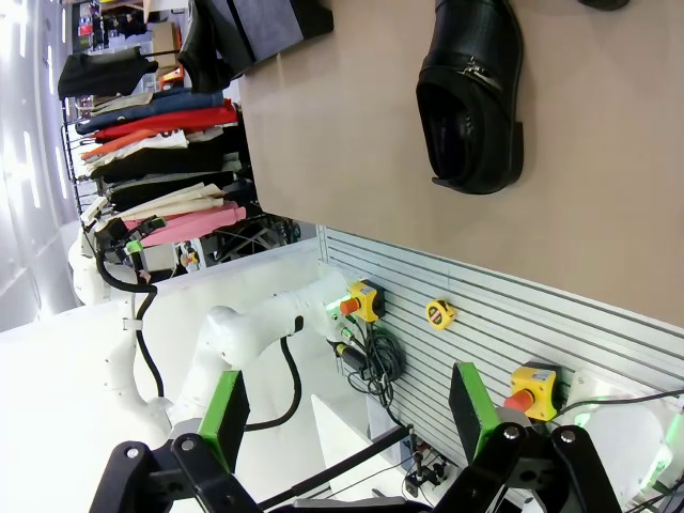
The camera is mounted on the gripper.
Can you tell if the shoe at <469, 96> is more than 0.1 m away from the camera? Return a boolean.
True

Quick check: how far is the surface at <174, 257> from the shoe at <469, 96>? Tell me briefly.
Taking depth into account, the surface at <174, 257> and the shoe at <469, 96> are 4.21 m apart.

How much more depth does the surface at <174, 257> have than the surface at <149, 175>? Tell me briefly.
The surface at <174, 257> is farther from the camera than the surface at <149, 175> by 2.29 m.

Is it more than 0.8 m from the camera to the surface at <580, 232>? Return a boolean.
False

What depth does the camera see the surface at <62, 405> at? Tell me briefly.
From the viewpoint of this photo, the surface at <62, 405> is 1.54 m away.

